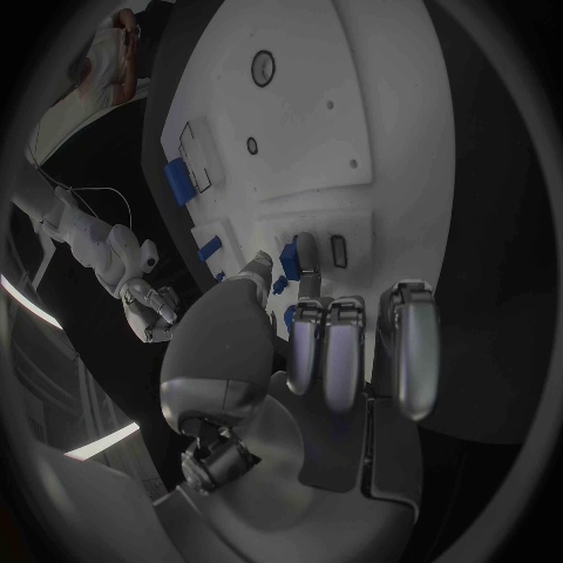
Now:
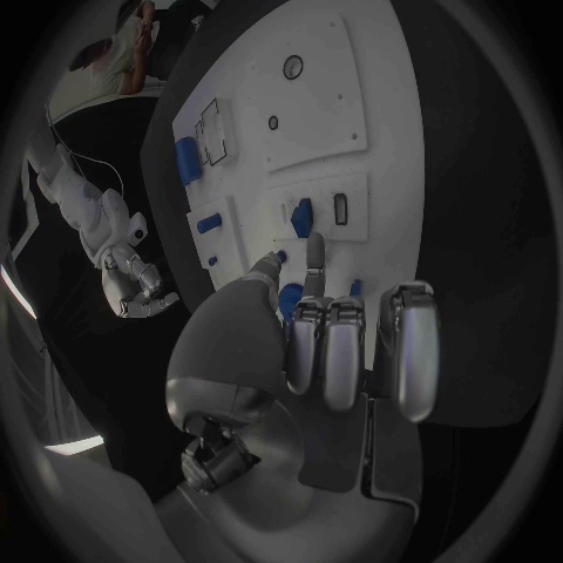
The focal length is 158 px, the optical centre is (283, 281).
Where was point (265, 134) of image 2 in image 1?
[246, 158]
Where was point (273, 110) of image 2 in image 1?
[250, 130]
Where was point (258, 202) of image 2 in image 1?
[253, 228]
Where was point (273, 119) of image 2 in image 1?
[252, 141]
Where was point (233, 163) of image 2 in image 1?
[223, 186]
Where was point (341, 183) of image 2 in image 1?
[339, 221]
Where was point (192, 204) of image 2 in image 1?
[195, 219]
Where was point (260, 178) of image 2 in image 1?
[251, 205]
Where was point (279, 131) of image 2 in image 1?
[260, 157]
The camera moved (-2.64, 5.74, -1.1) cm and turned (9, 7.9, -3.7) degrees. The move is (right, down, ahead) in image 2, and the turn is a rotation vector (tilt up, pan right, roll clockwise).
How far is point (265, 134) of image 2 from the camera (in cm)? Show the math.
Match in image 1: (246, 158)
Lens distortion: too large to triangulate
Depth ≈ 14.3 cm
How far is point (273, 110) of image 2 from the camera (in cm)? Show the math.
Match in image 1: (250, 130)
Lens distortion: too large to triangulate
Depth ≈ 12.7 cm
